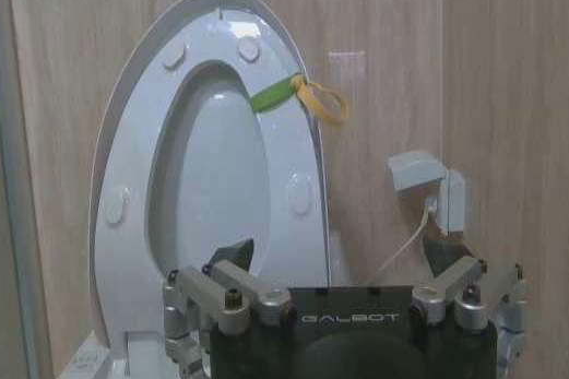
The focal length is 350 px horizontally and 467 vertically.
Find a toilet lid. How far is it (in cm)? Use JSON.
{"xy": [198, 174], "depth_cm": 60.6}
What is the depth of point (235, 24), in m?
0.598
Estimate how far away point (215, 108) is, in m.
0.604
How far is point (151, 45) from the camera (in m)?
0.595
